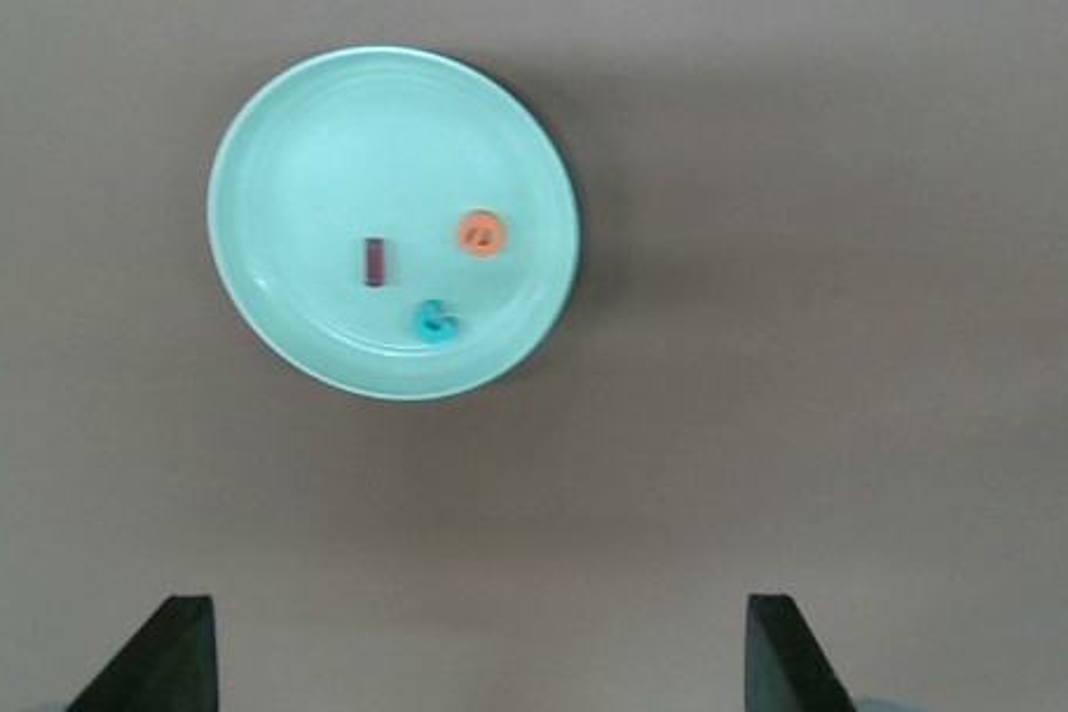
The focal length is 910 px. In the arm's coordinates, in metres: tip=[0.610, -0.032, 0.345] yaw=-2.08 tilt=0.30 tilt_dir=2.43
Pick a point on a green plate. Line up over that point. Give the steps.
Green plate: at (371, 144)
Where the gripper would land: (557, 156)
Error right in the image ≈ -0.100 m
Error up in the image ≈ 0.003 m
Image right, in the arm's axes = (cos(yaw), sin(yaw)) = (cos(-2.08), sin(-2.08)) = (-0.487, -0.873)
Image up, in the arm's axes = (-sin(yaw), cos(yaw)) = (0.873, -0.487)
Move = error right × image right + error up × image up = -0.100 × (-0.487, -0.873) + 0.003 × (0.873, -0.487) = (0.051, 0.086) m
Goal = tip + move = (0.610, -0.032) + (0.051, 0.086) = (0.661, 0.054) m
Distance to move = √(0.051² + 0.086²) = 0.100 m
Lined up to begin with (within 0.02 m)? 0.100 ≥ 0.02, so no
